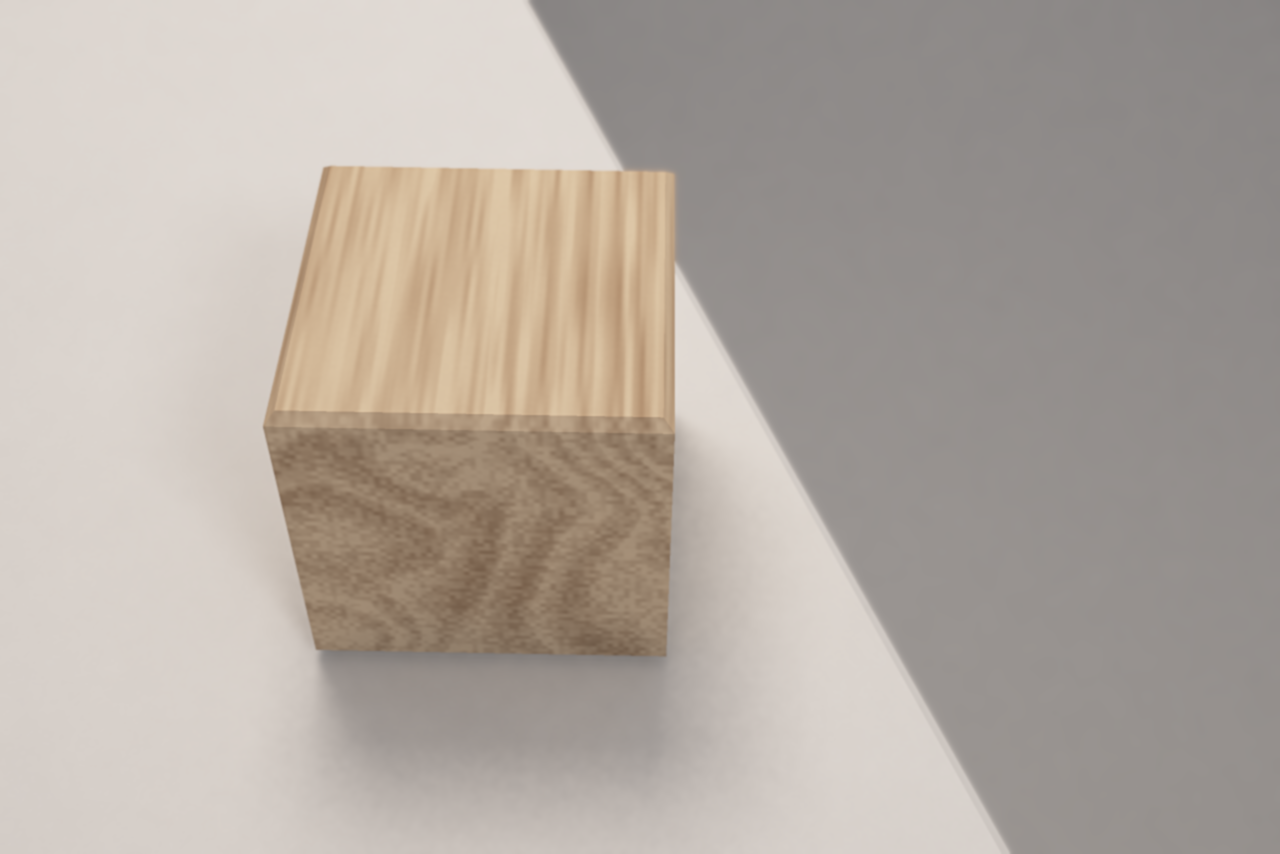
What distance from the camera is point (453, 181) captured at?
0.22 metres

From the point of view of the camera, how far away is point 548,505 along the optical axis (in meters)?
0.20

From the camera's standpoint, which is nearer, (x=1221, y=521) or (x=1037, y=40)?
(x=1221, y=521)

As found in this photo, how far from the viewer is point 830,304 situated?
1640mm

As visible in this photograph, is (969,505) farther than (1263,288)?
No

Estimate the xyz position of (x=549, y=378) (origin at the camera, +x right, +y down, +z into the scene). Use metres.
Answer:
(-0.011, -0.006, 0.196)

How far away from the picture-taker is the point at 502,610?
218 millimetres

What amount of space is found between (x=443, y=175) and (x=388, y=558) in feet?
0.17

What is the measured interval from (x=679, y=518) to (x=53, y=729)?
0.304 feet

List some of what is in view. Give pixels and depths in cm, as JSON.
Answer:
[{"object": "block", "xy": [481, 411], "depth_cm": 19.2}]

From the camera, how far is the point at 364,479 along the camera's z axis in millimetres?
199

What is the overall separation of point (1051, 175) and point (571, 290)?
5.457ft

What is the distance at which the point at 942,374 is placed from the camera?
5.166ft

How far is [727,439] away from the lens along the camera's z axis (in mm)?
255

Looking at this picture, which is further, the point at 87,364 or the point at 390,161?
the point at 390,161

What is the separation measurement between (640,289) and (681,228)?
1.52 metres

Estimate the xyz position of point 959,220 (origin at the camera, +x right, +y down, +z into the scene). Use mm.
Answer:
(340, -220, 1730)

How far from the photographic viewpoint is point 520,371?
0.644 ft
